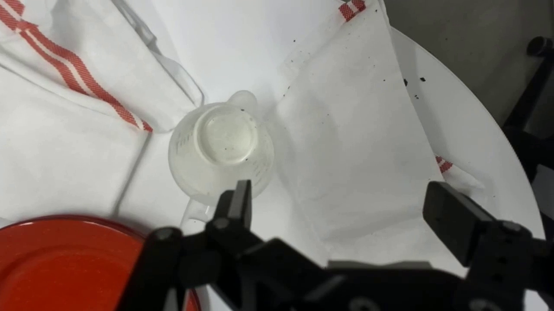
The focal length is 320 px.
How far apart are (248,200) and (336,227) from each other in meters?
0.215

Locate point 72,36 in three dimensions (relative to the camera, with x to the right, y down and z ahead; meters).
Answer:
(-0.177, -0.104, 0.274)

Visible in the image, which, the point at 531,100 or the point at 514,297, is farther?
the point at 531,100

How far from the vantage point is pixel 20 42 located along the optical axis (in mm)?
276

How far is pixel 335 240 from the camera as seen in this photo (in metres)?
0.312

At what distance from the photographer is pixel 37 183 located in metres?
0.308

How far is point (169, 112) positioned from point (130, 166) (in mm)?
66

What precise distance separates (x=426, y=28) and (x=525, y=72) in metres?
0.407

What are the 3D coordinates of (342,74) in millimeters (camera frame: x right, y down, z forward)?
(60, -75, 292)

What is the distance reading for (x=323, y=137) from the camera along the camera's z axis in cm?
32.2

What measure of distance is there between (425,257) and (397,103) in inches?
5.89

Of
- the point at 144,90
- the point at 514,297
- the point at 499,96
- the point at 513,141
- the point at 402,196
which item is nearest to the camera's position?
the point at 514,297

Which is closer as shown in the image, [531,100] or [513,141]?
[513,141]

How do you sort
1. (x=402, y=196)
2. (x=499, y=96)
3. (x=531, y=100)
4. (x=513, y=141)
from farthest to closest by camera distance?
(x=499, y=96), (x=531, y=100), (x=513, y=141), (x=402, y=196)

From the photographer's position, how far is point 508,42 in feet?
3.617

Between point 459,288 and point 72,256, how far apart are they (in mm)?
368

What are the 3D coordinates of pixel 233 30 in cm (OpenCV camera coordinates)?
(-4.1, -12.0, 30.1)

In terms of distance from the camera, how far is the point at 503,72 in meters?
1.127

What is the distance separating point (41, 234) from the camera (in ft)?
1.006

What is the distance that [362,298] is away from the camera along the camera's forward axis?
7.4 cm

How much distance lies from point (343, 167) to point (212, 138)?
13.8 centimetres

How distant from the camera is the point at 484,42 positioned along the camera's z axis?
1.097 meters

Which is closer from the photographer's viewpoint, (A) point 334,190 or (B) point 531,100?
(A) point 334,190
